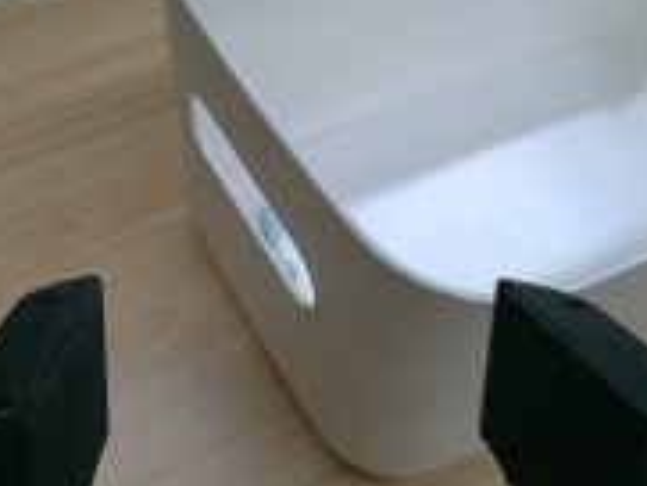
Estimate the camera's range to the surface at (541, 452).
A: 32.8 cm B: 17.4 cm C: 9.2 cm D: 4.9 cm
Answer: C
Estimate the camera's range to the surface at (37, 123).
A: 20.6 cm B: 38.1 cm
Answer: B
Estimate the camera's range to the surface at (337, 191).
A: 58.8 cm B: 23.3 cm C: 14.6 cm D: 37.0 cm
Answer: D
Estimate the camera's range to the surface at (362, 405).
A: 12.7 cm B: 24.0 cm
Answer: B
